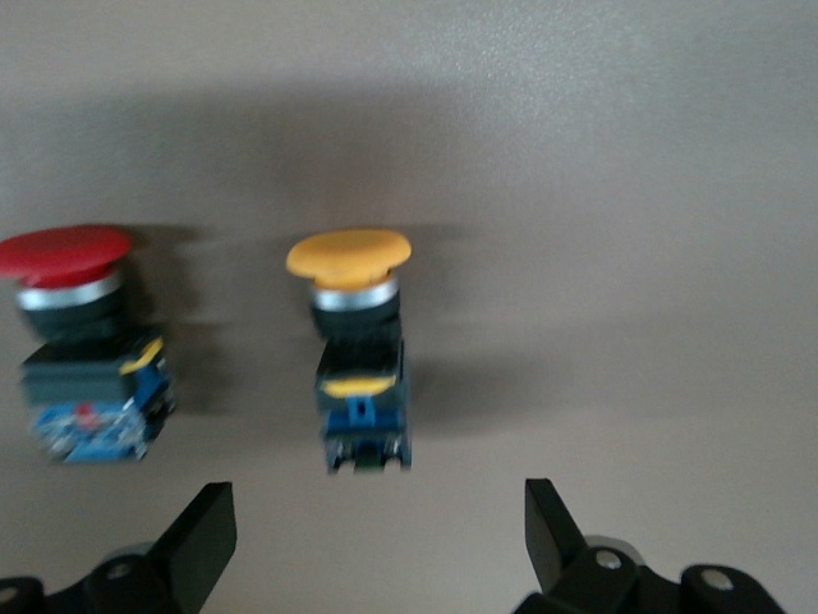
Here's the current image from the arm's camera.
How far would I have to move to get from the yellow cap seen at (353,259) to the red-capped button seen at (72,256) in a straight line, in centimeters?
approx. 8.7 centimeters

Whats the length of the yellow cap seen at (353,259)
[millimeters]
approx. 37 millimeters

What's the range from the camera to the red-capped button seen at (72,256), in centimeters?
approx. 15.1 centimeters

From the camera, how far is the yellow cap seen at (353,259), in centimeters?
approx. 15.0 centimeters

